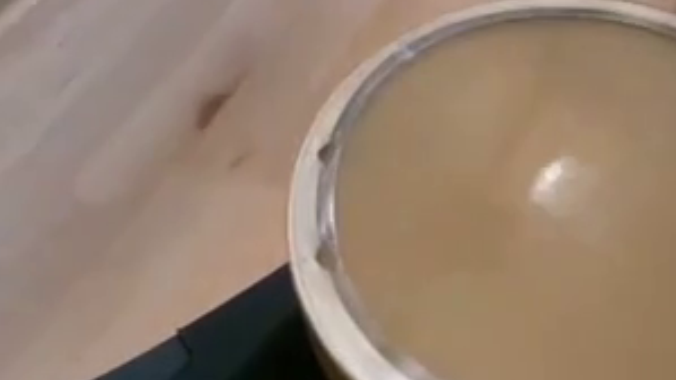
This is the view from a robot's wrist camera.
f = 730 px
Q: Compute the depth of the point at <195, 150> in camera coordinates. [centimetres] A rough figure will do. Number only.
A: 38
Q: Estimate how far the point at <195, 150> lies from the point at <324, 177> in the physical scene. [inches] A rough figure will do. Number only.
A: 13
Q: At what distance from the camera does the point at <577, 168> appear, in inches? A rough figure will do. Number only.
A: 3
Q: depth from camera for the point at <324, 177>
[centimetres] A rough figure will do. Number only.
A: 7
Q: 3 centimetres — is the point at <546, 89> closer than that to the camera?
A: No
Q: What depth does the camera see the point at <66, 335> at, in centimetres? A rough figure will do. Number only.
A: 34
